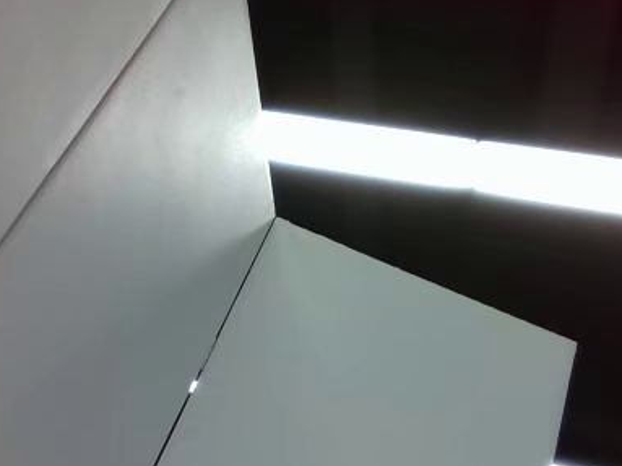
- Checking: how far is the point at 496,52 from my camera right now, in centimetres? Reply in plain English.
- In this image, the depth of the point at 496,52 is roughly 337.6 centimetres.
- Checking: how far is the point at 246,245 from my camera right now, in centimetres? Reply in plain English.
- In this image, the depth of the point at 246,245 is roughly 117.6 centimetres.
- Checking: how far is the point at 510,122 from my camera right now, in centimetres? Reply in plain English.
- In this image, the depth of the point at 510,122 is roughly 356.8 centimetres.
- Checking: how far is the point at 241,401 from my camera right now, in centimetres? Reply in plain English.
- In this image, the depth of the point at 241,401 is roughly 109.2 centimetres.
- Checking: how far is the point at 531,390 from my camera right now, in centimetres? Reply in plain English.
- In this image, the depth of the point at 531,390 is roughly 115.3 centimetres.
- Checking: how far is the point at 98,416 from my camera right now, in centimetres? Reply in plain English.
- In this image, the depth of the point at 98,416 is roughly 88.4 centimetres.
